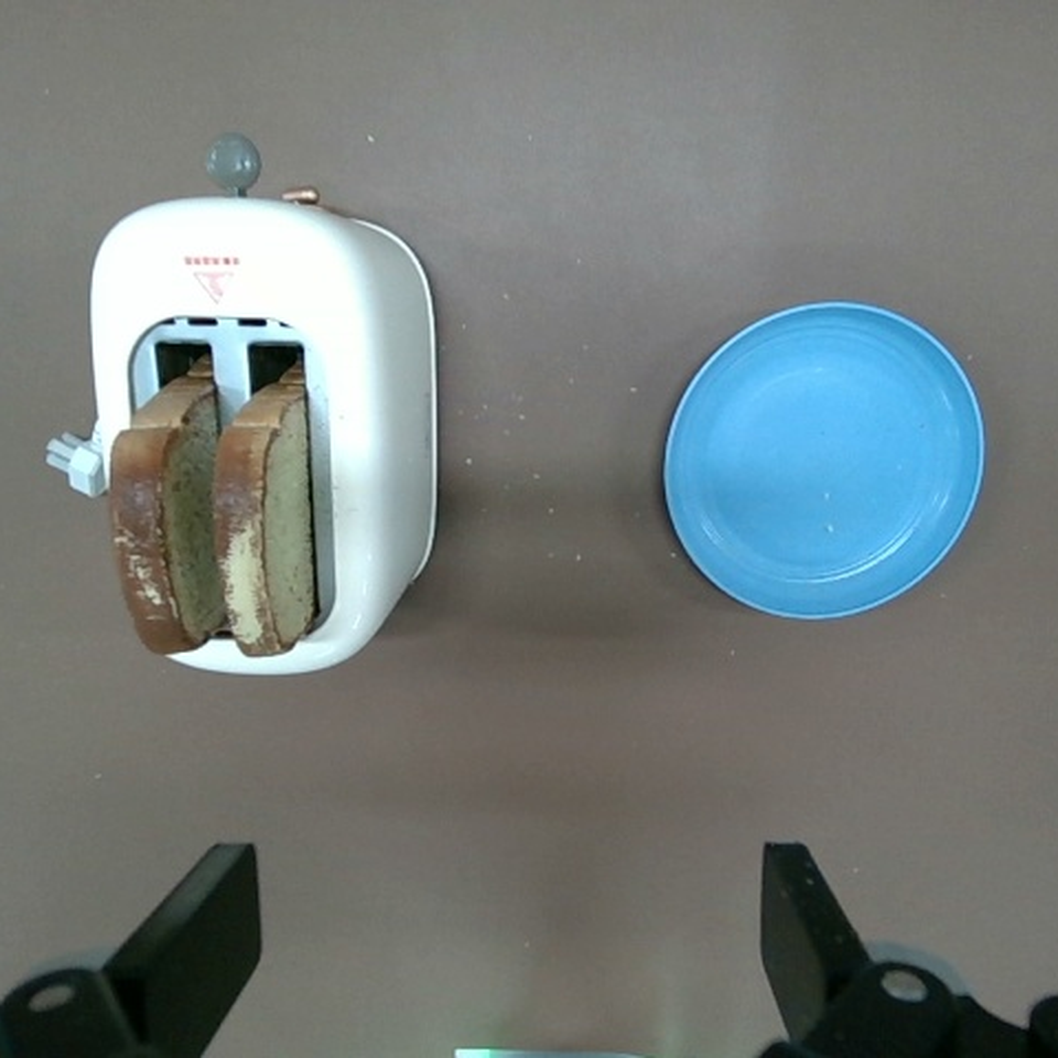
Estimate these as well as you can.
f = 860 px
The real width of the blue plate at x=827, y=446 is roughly 198 millimetres.
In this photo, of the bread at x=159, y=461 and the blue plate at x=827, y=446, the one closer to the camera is the bread.
